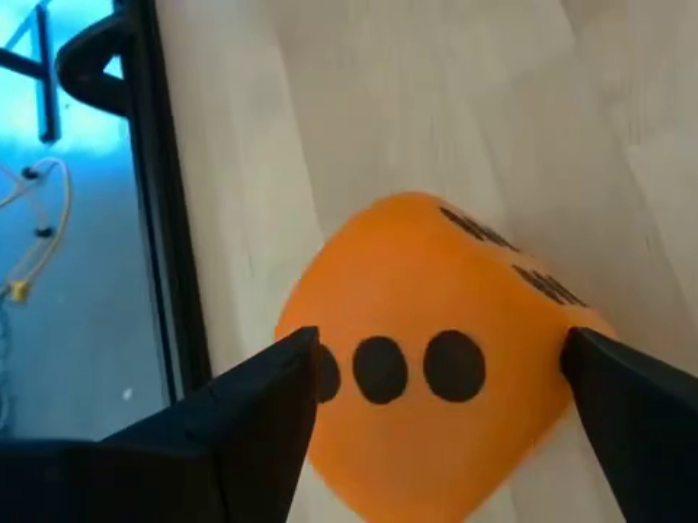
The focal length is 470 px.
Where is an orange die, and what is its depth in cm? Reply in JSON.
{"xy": [429, 379], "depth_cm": 11.5}
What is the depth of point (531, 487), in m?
0.175
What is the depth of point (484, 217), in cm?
19.7
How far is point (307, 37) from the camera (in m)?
0.260
